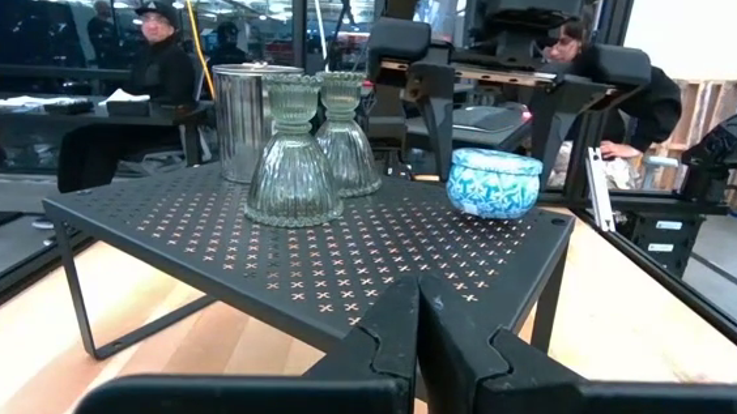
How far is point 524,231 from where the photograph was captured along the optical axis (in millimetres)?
262

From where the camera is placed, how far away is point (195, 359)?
13.99 inches

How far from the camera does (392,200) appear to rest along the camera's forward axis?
31.4 cm

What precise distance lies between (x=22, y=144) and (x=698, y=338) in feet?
14.836

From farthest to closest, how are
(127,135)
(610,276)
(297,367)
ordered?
(127,135) > (610,276) > (297,367)

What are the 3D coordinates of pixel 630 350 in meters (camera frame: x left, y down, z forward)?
(-0.259, 0.142, 0.408)

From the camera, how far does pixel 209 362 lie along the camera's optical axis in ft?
1.158

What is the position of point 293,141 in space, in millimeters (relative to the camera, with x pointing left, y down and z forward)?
(50, -44, 286)

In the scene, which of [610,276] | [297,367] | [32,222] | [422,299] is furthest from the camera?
[32,222]

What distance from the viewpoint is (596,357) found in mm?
394

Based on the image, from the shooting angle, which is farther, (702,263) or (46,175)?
(46,175)

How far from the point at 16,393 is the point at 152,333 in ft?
0.329

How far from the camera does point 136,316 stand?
0.407 m

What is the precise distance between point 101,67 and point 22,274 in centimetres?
353.5

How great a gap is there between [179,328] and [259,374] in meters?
0.103

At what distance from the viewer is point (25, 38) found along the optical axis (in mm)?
3138

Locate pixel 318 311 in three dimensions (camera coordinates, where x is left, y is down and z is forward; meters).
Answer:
(0.021, 0.044, 0.177)

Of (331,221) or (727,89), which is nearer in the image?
(331,221)

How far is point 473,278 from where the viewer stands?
198 millimetres

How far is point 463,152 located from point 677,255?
2.504 feet

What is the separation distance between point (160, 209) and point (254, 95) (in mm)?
119

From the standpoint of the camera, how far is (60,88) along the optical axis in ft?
10.568

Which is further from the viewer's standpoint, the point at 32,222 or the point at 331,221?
the point at 32,222
